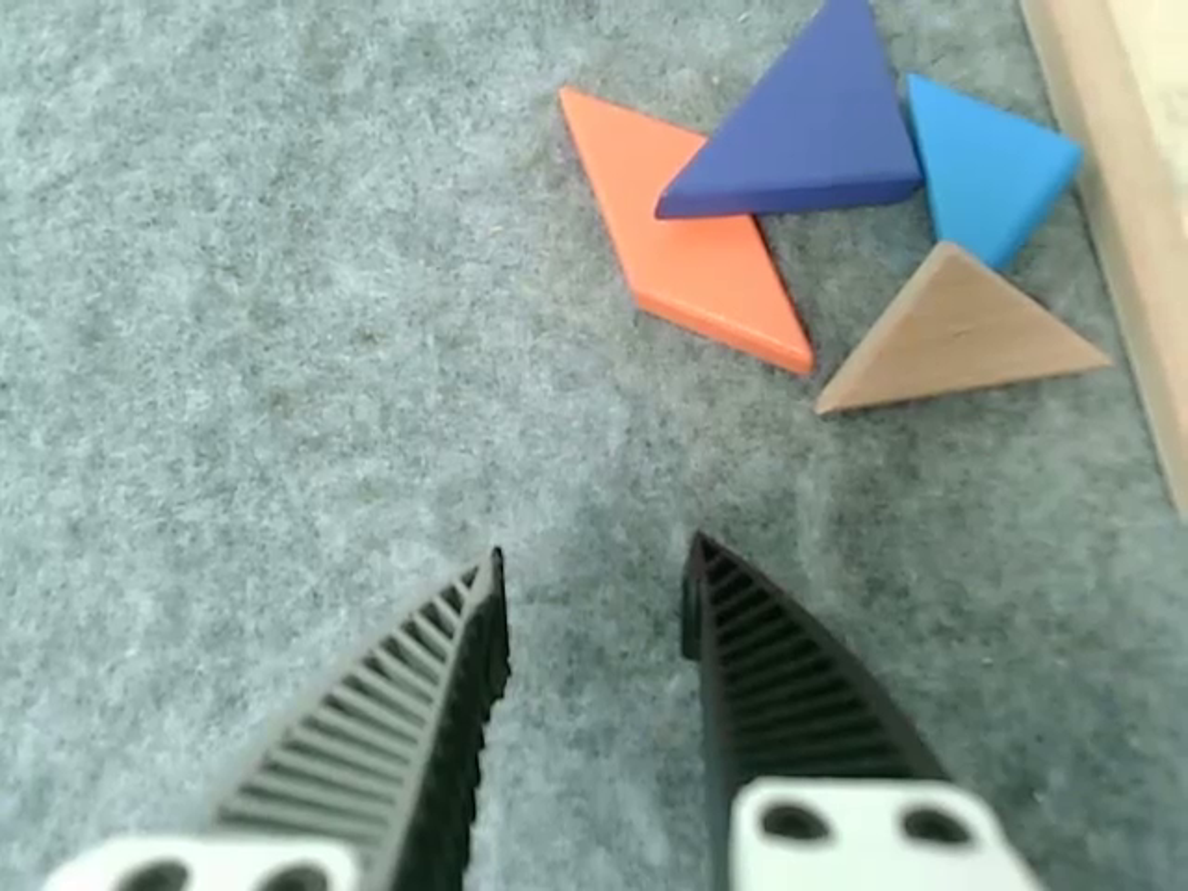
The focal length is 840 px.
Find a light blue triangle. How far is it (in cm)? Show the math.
Location: (999, 167)
Endpoints: (943, 239), (998, 111)
Apparent size = sqrt((998 - 943)^2 + (239 - 111)^2) = 139 px
Real size ≈ 2.4 cm
Distance from the camera = focal length * real size / apparent size = 840 * 2.4 / 139 = 14.5 cm
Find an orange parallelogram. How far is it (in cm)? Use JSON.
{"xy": [698, 273], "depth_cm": 14.9}
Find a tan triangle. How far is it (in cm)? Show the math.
Location: (958, 329)
Endpoints: (940, 244), (964, 388)
Apparent size = sqrt((964 - 940)^2 + (388 - 244)^2) = 146 px
Real size ≈ 2.3 cm
Distance from the camera = focal length * real size / apparent size = 840 * 2.3 / 146 = 13.2 cm
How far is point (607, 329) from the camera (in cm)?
15.4
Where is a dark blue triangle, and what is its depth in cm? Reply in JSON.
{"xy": [819, 140], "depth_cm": 14.8}
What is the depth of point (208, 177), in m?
0.168
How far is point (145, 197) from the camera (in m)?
0.168
